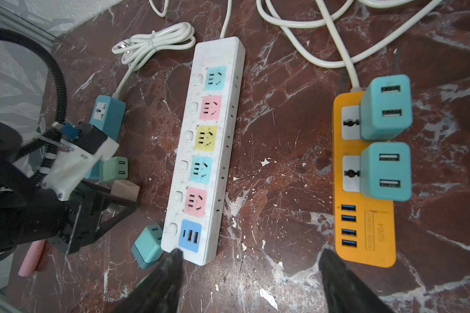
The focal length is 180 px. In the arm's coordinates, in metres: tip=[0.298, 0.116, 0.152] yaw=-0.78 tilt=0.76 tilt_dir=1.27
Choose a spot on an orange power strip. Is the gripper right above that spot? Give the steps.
Orange power strip: pixel (365, 244)
Where the gripper would land: (293, 218)
Offset right in the picture ≈ 0.070 m
Offset up in the picture ≈ -0.015 m
Picture right, in the arm's axes = (cos(yaw), sin(yaw)) = (cos(-0.78), sin(-0.78)) = (0.711, -0.703)
Picture up, in the arm's axes = (-sin(yaw), cos(yaw)) = (0.703, 0.711)
Move = offset right · picture right + offset up · picture up = 0.070 · (0.711, -0.703) + (-0.015) · (0.703, 0.711) = (0.039, -0.060) m
New position = tip + move = (0.298, 0.116) + (0.039, -0.060) = (0.337, 0.056) m
Length of the move = √(0.039² + (-0.060)²) = 0.072 m
Lined up (within 0.02 m)? 0.072 ≥ 0.02, so no
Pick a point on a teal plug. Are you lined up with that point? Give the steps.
Teal plug: pixel (386, 182)
Where the gripper would land: (293, 218)
Offset right in the picture ≈ 0.082 m
Offset up in the picture ≈ 0.036 m
Picture right, in the arm's axes = (cos(yaw), sin(yaw)) = (cos(-0.78), sin(-0.78)) = (0.711, -0.703)
Picture up, in the arm's axes = (-sin(yaw), cos(yaw)) = (0.703, 0.711)
Move = offset right · picture right + offset up · picture up = 0.082 · (0.711, -0.703) + 0.036 · (0.703, 0.711) = (0.084, -0.032) m
New position = tip + move = (0.298, 0.116) + (0.084, -0.032) = (0.382, 0.084) m
Length of the move = √(0.084² + (-0.032)²) = 0.090 m
Lined up (within 0.02 m)? 0.090 ≥ 0.02, so no
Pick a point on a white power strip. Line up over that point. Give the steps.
White power strip: pixel (203, 157)
Where the gripper would land: (293, 218)
Offset right in the picture ≈ -0.116 m
Offset up in the picture ≈ 0.077 m
Picture right, in the arm's axes = (cos(yaw), sin(yaw)) = (cos(-0.78), sin(-0.78)) = (0.711, -0.703)
Picture up, in the arm's axes = (-sin(yaw), cos(yaw)) = (0.703, 0.711)
Move = offset right · picture right + offset up · picture up = -0.116 · (0.711, -0.703) + 0.077 · (0.703, 0.711) = (-0.028, 0.136) m
New position = tip + move = (0.298, 0.116) + (-0.028, 0.136) = (0.270, 0.252) m
Length of the move = √((-0.028)² + 0.136²) = 0.139 m
Lined up before the move (within 0.02 m)? 0.139 ≥ 0.02, so no
